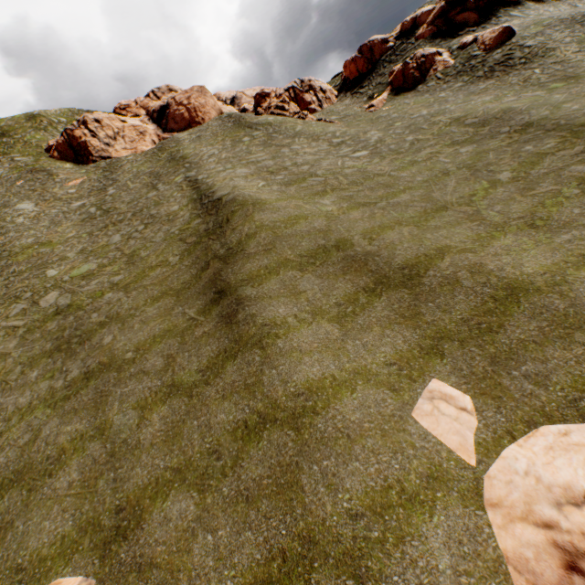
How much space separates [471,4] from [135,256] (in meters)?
46.8

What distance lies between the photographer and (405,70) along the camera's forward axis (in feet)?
113

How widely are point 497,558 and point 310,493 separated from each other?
3.77 metres

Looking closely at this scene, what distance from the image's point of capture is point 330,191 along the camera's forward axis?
19297 millimetres

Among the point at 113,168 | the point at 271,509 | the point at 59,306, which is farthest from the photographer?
the point at 113,168

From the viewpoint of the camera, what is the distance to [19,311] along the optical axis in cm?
1831

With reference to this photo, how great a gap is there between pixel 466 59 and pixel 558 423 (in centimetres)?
3785

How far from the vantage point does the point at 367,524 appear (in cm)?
627

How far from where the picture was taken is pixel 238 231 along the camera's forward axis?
16.7 meters

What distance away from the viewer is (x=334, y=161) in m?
23.8

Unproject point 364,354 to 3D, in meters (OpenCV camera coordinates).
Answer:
(2.40, 2.06, 9.77)

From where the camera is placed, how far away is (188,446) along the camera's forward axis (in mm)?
9000

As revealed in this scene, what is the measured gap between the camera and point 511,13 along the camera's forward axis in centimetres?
3297

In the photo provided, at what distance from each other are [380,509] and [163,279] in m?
15.1

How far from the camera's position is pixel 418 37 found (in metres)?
37.9

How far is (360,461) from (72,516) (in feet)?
28.7

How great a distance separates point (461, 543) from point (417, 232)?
37.1ft

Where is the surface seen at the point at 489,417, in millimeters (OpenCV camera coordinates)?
(5114, 3239, 7594)

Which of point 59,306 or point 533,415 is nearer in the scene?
point 533,415

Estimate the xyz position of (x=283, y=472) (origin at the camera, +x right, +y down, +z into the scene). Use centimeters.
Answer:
(-22, 460, 750)

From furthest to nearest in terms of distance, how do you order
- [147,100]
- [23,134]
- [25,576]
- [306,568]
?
1. [147,100]
2. [23,134]
3. [25,576]
4. [306,568]

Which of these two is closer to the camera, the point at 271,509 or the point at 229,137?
the point at 271,509

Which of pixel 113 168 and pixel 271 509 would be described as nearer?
pixel 271 509
